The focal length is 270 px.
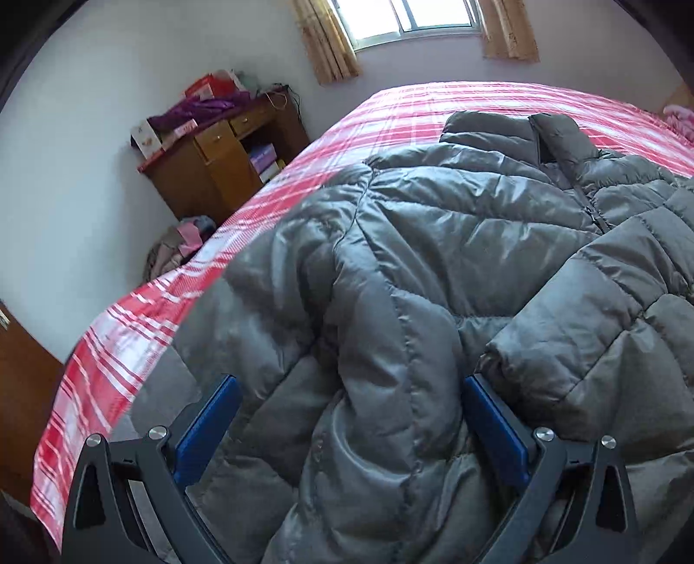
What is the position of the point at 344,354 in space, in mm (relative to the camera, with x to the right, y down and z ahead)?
(-2, 21, 103)

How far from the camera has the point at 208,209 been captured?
1.325m

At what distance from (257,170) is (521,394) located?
1739 mm

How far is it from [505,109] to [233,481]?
0.663 metres

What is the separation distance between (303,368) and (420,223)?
89 mm

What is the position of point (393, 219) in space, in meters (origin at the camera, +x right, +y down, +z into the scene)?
(0.023, -0.041, 0.133)

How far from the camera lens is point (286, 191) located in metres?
0.337

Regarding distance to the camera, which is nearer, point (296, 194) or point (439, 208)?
point (439, 208)

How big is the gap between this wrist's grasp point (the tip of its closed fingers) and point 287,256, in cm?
6.8

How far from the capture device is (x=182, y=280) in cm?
27.8

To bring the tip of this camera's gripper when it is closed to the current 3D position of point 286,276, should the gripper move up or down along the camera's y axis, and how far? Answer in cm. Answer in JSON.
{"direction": "up", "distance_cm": 4.7}

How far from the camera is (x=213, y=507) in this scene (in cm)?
8.6

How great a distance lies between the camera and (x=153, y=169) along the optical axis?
1136 millimetres

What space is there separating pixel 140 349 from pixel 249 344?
178mm

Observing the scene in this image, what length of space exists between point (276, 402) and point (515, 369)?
0.096 m

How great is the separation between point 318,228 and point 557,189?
173mm

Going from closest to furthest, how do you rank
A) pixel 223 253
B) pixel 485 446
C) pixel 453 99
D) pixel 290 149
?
pixel 485 446
pixel 223 253
pixel 453 99
pixel 290 149

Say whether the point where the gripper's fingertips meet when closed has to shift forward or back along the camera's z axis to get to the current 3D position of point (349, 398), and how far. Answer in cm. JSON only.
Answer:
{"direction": "back", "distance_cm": 3.8}

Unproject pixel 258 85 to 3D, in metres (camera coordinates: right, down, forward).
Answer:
(-0.737, -1.735, 1.567)

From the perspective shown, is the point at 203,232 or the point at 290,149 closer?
the point at 203,232

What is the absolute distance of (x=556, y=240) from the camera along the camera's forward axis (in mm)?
110

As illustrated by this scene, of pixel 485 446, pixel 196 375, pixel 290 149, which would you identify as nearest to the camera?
pixel 485 446

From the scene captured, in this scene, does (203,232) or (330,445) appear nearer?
(330,445)

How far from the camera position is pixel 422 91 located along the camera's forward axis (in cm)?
67.6

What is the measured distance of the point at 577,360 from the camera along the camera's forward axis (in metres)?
0.065

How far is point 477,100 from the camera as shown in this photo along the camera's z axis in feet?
1.522

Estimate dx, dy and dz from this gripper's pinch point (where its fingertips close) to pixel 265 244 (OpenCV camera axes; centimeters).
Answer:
(-5.3, -6.9, 3.0)
